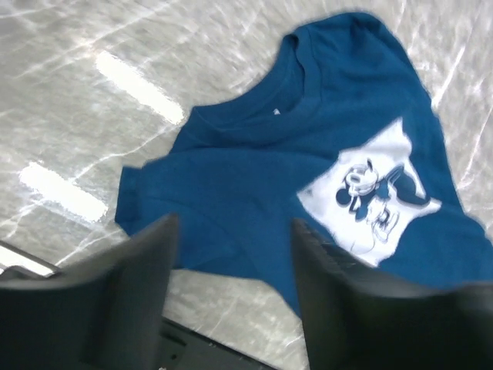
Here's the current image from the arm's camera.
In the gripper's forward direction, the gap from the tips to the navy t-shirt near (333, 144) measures 19 cm.
